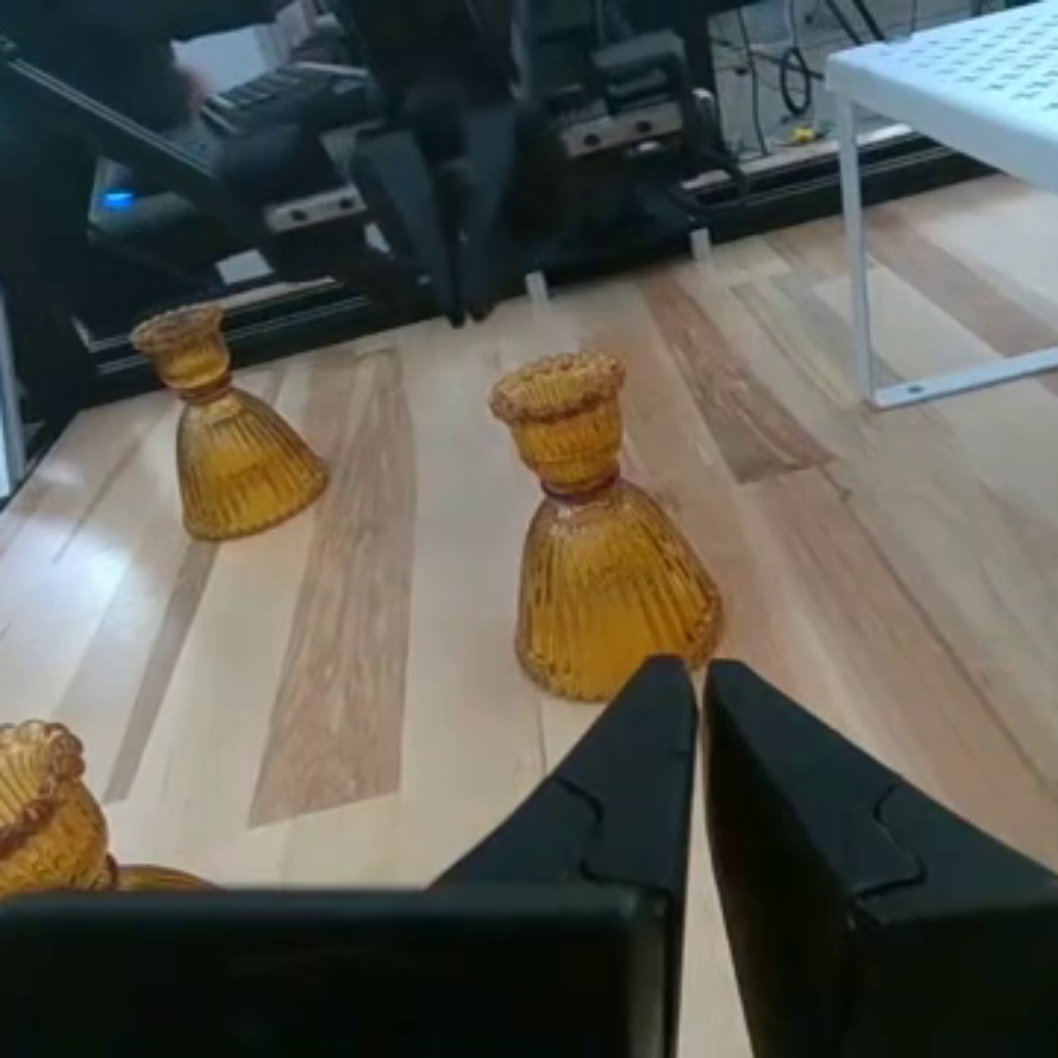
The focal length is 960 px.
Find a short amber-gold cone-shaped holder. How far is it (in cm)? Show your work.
Position in the image: (248, 468)
Edges: (201, 306), (263, 526)
Size in the image = sqrt((263 - 201)**2 + (526 - 306)**2) = 229 px
Actual size ~ 9.8 cm
Depth = focal length * actual size / size in the image = 960 * 9.8 / 229 = 41.1 cm
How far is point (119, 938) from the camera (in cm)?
3.5
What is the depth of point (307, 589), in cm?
37.5
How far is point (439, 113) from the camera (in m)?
0.341
